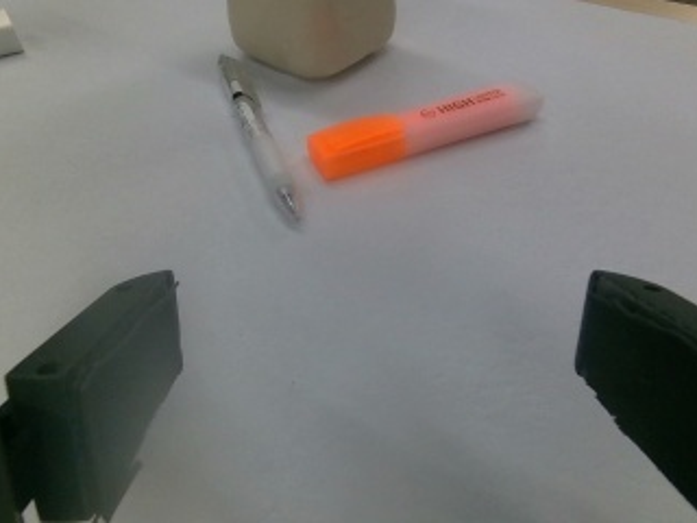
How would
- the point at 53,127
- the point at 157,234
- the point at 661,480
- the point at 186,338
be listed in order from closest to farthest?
the point at 661,480 → the point at 186,338 → the point at 157,234 → the point at 53,127

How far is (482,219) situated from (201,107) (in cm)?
15.9

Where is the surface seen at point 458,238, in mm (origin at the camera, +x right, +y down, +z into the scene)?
(43, -9, 186)

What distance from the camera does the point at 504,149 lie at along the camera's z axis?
0.741 ft

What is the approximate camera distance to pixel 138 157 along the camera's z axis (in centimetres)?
22.2

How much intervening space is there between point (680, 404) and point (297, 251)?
0.132m

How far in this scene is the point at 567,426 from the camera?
0.449 feet

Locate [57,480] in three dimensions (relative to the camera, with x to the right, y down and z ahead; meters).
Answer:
(-0.039, 0.029, 0.061)

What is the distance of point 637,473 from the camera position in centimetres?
12.8

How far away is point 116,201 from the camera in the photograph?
200mm

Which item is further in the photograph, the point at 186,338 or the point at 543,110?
the point at 543,110

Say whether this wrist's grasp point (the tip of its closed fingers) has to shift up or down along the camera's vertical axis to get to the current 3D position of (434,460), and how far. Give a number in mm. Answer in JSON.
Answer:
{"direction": "down", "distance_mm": 48}

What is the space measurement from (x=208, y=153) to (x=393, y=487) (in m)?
0.168

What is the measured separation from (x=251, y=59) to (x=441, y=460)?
25.1 cm

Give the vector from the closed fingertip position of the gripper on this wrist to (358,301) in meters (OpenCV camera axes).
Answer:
(-0.002, 0.008, 0.053)

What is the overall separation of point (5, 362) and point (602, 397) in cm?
16.9

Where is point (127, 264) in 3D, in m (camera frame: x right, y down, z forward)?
(-0.084, 0.001, 0.177)

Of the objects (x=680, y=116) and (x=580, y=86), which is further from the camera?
(x=580, y=86)

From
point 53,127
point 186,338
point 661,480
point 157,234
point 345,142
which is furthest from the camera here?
point 53,127

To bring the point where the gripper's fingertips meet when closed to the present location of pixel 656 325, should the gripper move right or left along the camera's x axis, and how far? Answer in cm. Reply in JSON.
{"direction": "right", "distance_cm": 4.4}

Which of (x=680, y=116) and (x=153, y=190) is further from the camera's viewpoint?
(x=680, y=116)

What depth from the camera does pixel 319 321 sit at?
0.160 metres

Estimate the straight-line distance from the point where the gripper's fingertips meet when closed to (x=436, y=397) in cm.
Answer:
5.0

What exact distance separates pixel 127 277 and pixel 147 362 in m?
0.106

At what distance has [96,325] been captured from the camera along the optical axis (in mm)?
71

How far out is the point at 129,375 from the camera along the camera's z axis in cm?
7.2

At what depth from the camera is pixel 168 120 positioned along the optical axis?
0.242 meters
